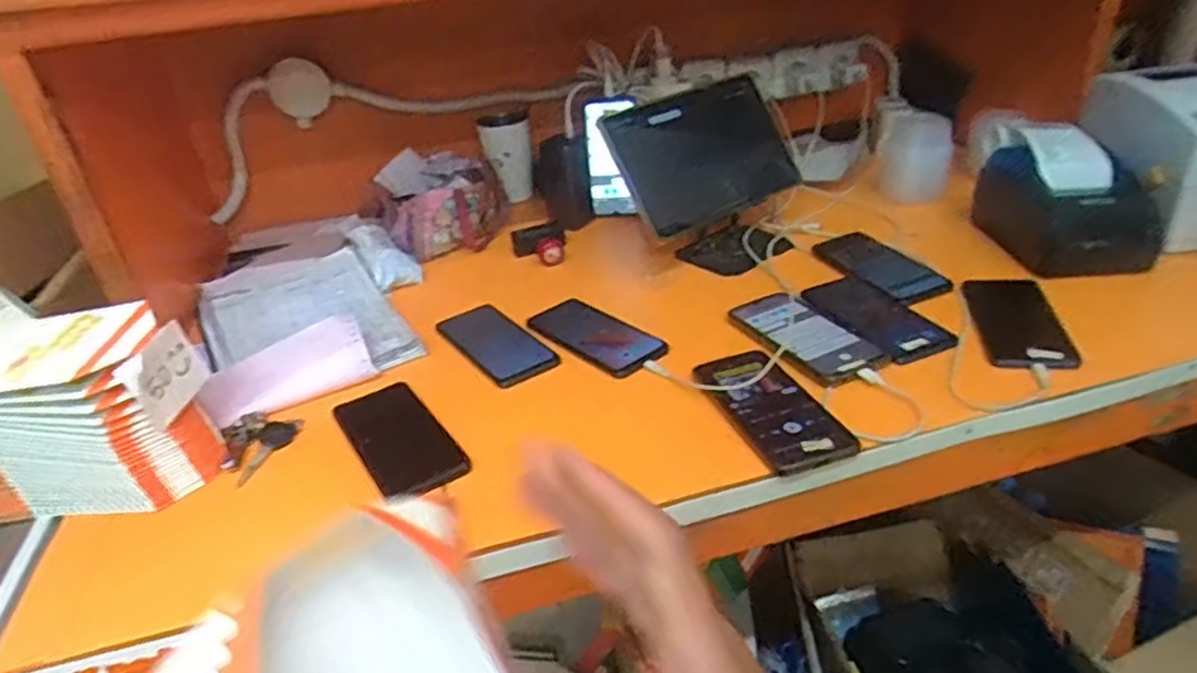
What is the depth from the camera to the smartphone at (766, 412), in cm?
65.4
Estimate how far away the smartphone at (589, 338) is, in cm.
79.3
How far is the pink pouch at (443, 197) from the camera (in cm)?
105.5
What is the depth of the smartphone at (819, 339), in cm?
74.7
